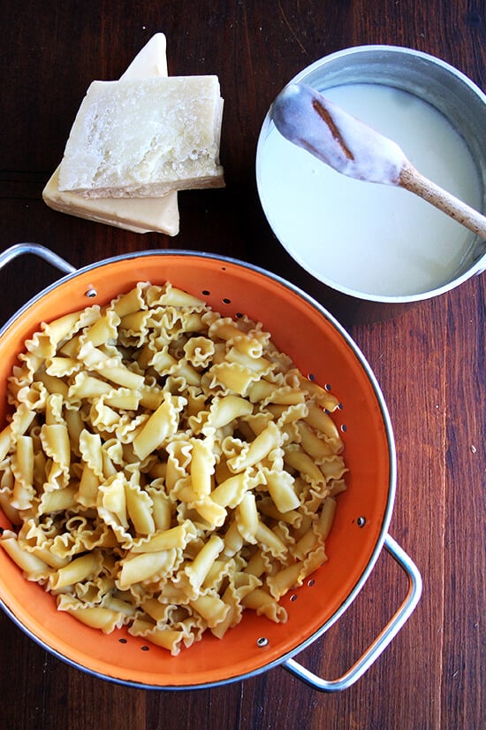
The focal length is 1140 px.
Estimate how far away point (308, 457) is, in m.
0.763
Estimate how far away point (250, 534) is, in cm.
73.4
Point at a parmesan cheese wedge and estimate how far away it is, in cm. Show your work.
Pixel: (132, 206)
Opposite edges: (113, 224), (157, 33)
Apparent span = √((157 - 113)² + (224 - 33)²) = 196 px
True span ≈ 13.2 cm
Depth = focal length × true span / apparent span = 1140 × 13.2 / 196 = 76.8 cm
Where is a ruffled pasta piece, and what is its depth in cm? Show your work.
Pixel: (91, 613)
Opposite edges: (57, 601), (122, 625)
Apparent span = √((122 - 57)² + (625 - 601)²) = 69 px
True span ≈ 4.4 cm
Depth = focal length × true span / apparent span = 1140 × 4.4 / 69 = 72.7 cm
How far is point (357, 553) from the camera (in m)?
0.707
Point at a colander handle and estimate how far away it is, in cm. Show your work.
Pixel: (382, 635)
Opposite edges: (322, 690), (417, 570)
Apparent span = √((417 - 322)² + (690 - 570)²) = 153 px
True span ≈ 9.6 cm
Depth = focal length × true span / apparent span = 1140 × 9.6 / 153 = 71.5 cm
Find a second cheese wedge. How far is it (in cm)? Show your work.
Pixel: (144, 139)
Opposite edges: (61, 164), (220, 116)
Apparent span = √((220 - 61)² + (164 - 116)²) = 166 px
True span ≈ 10.9 cm
Depth = focal length × true span / apparent span = 1140 × 10.9 / 166 = 74.9 cm
